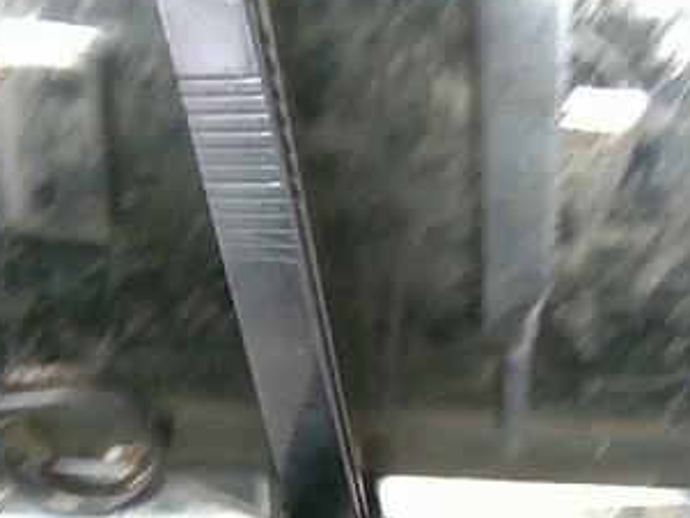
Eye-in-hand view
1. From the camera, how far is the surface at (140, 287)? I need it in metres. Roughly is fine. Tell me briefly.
Looking through the camera, the surface at (140, 287) is about 0.12 metres away.
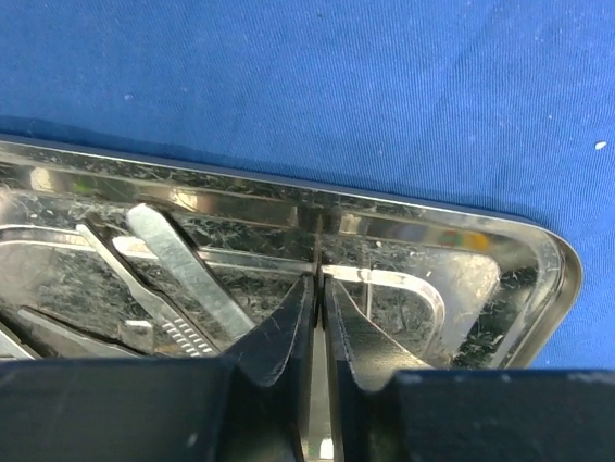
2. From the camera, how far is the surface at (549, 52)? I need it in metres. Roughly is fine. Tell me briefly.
Looking through the camera, the surface at (549, 52) is about 0.11 metres away.
